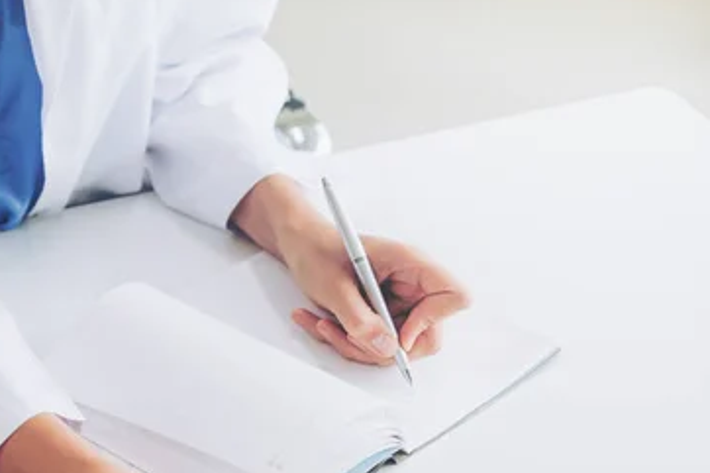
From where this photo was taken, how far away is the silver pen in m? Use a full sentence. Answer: The silver pen sits 1.131 meters from the camera.
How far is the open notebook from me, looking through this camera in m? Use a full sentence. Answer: The z-distance from the camera to the open notebook is 1.050 meters.
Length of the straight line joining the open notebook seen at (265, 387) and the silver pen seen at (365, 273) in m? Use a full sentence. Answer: Between the open notebook seen at (265, 387) and the silver pen seen at (365, 273), the distance is 0.119 meters.
